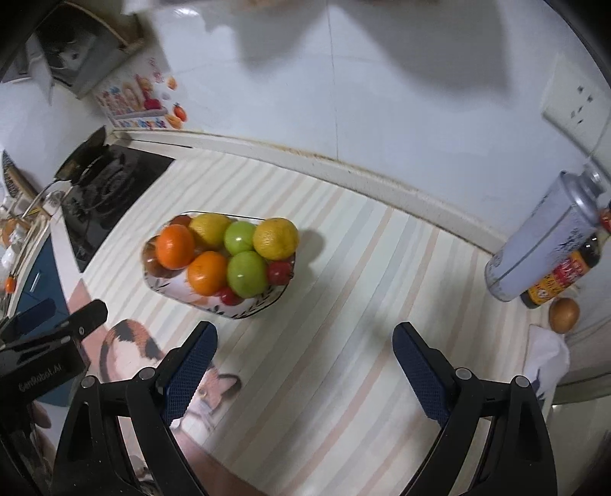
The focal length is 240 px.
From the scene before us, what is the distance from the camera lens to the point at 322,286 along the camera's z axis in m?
0.324

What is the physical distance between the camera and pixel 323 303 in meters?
0.312

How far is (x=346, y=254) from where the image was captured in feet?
1.127

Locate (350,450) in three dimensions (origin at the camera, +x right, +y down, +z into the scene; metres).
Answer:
(0.057, 0.232, 0.214)

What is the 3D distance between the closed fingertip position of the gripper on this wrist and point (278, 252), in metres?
0.166

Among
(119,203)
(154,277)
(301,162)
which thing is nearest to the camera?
(154,277)

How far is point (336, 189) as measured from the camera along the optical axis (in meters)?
0.408

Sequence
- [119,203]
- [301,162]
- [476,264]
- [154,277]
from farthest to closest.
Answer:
[119,203], [301,162], [154,277], [476,264]

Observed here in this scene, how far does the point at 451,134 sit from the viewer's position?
0.731ft

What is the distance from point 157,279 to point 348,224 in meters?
0.329

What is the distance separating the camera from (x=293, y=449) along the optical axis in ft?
0.726

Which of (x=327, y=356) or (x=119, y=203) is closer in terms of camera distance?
(x=327, y=356)

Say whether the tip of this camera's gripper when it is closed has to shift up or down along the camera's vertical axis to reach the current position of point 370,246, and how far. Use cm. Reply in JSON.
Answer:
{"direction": "up", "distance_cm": 5.7}

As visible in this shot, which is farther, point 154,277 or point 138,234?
point 138,234

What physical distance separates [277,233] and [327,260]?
9.5 cm

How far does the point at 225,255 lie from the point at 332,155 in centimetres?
24.2

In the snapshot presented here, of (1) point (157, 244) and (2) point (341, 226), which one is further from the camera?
(2) point (341, 226)

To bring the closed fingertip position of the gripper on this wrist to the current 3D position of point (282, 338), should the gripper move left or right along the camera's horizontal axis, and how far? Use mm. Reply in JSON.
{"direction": "left", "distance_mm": 29}

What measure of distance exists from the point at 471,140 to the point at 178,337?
0.487 metres

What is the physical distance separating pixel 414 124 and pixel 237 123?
1.141 feet

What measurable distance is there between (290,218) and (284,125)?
0.559 ft

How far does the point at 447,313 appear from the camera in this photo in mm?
281

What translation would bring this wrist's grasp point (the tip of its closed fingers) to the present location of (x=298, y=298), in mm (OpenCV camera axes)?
(-8, 16, 190)

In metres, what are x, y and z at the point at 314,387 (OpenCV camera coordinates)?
(0.013, 0.156, 0.260)

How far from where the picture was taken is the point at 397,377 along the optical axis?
0.253 m

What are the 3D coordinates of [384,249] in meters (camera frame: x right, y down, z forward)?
(0.121, -0.016, 0.340)

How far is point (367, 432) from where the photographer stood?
0.223 m
